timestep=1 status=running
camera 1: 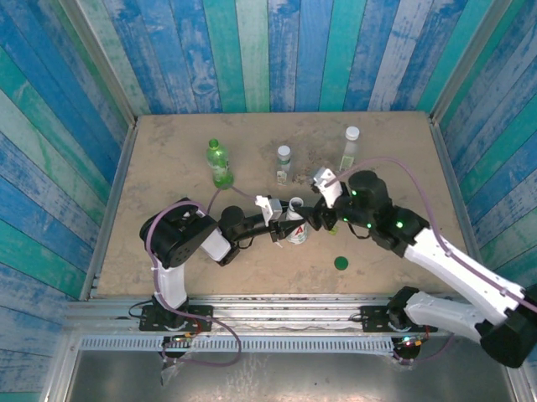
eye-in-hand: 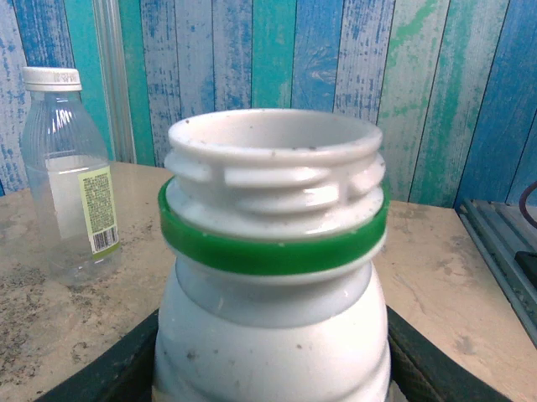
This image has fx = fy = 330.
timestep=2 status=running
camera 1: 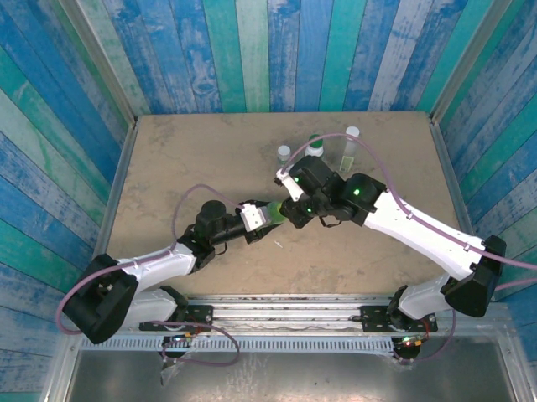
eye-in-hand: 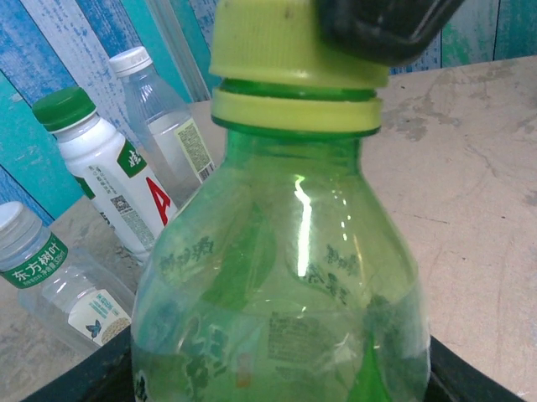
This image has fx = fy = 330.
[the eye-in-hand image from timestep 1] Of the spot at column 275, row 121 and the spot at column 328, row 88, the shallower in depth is the spot at column 275, row 121.
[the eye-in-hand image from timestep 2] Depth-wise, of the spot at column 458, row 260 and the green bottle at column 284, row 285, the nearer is the green bottle at column 284, row 285.
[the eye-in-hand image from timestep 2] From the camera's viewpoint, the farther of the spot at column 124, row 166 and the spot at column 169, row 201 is the spot at column 169, row 201.
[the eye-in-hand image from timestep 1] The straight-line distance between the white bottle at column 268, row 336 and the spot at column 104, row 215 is 30 centimetres.
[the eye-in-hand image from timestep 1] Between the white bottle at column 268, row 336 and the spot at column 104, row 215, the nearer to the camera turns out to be the white bottle at column 268, row 336.
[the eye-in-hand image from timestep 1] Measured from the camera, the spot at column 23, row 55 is 54 centimetres away.
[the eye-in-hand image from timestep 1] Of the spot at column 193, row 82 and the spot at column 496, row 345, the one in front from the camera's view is the spot at column 496, row 345.
